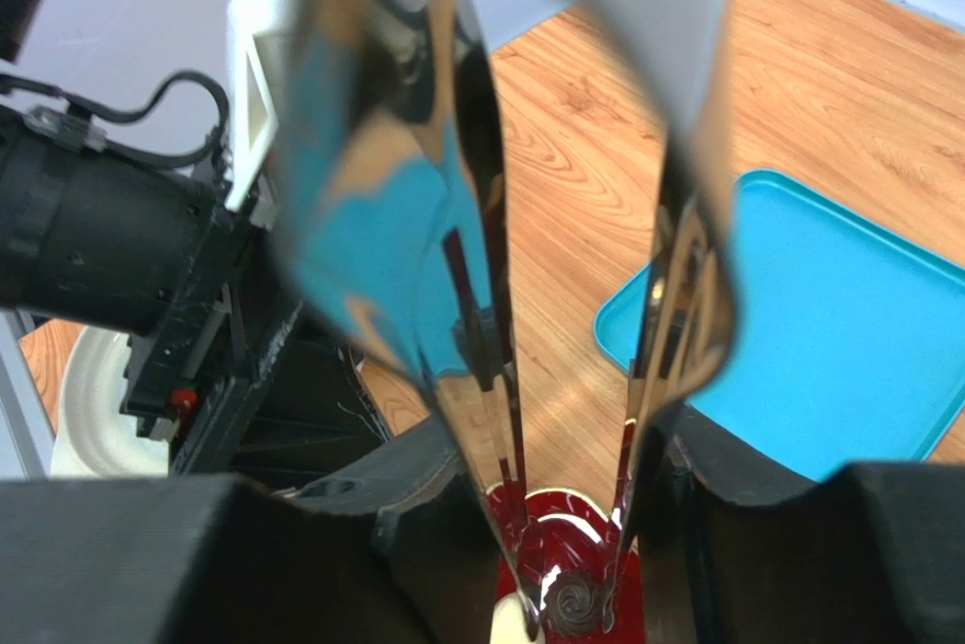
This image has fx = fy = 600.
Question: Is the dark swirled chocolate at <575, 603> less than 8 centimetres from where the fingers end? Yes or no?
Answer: No

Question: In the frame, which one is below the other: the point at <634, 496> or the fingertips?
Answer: The point at <634, 496>

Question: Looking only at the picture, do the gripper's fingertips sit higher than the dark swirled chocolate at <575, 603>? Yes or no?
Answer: Yes

